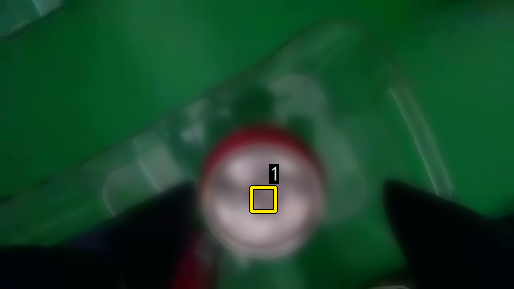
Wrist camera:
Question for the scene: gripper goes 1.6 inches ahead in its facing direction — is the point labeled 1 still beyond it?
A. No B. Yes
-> A.
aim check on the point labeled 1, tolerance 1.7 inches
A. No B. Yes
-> B.
